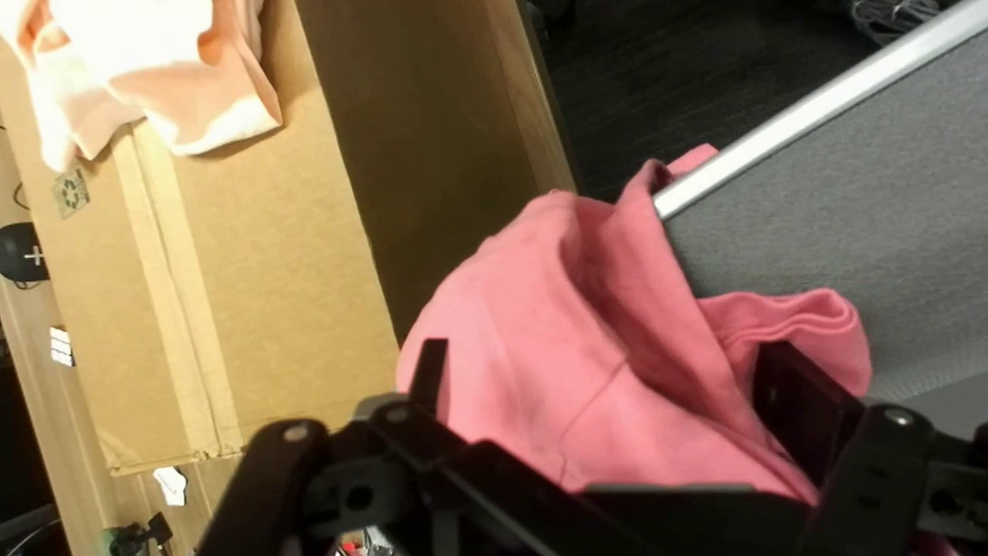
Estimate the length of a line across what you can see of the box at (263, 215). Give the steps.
Real span ≈ 46.9 cm
Edges: (49, 267), (562, 143)
Span in pixels = √((562 - 49)² + (267 - 143)²) = 528 px
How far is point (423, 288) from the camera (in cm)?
35.0
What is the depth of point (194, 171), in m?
0.38
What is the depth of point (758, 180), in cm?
14.9
